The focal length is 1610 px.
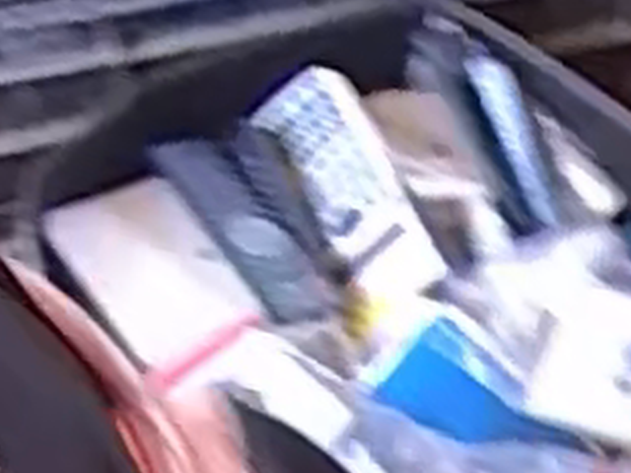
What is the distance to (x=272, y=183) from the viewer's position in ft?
3.173

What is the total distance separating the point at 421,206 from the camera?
0.952m

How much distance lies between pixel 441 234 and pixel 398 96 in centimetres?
9.9

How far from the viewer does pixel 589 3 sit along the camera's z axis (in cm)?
104.7

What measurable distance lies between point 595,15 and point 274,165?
9.71 inches

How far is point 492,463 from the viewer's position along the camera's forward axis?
79.0 centimetres

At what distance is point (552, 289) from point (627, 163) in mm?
120

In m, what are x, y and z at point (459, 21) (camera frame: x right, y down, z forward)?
(0.090, -0.134, 1.009)

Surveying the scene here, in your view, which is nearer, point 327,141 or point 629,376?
point 629,376

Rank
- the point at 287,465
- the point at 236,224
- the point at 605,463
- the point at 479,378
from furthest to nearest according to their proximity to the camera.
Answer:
1. the point at 236,224
2. the point at 479,378
3. the point at 605,463
4. the point at 287,465

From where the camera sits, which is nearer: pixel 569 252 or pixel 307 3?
pixel 569 252

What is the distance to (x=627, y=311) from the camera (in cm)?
85.7

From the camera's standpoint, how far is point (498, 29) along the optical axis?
1014mm

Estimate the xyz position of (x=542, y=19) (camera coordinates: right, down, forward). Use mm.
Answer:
(148, -142, 1051)

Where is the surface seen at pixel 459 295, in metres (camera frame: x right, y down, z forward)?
(0.081, 0.033, 0.902)

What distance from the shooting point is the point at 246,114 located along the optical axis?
972mm

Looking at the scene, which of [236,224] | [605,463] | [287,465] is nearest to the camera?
[287,465]

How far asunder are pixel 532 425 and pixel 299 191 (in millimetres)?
219

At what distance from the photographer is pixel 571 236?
3.006ft

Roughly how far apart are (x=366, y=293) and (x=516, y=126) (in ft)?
0.463

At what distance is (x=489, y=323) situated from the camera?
2.893 ft

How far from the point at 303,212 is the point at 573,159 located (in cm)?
16.9

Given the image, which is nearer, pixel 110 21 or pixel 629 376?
pixel 629 376
